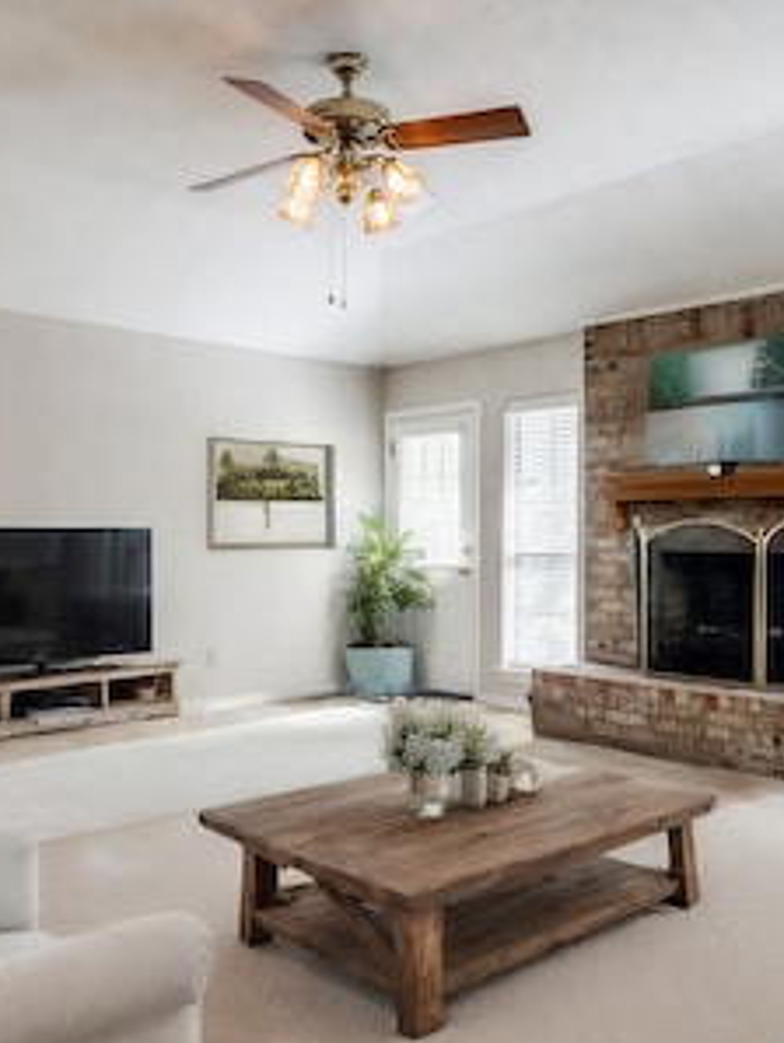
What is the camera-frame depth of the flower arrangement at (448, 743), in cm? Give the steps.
Edges: (383, 738), (497, 738)
True size parallel to the image plane ≈ 35.5 cm
Size in pixels = 497 - 383 = 114 px
Focal length ≈ 1030 px
Depth = focal length × true size / size in pixels = 1030 × 35.5 / 114 = 320.7 cm
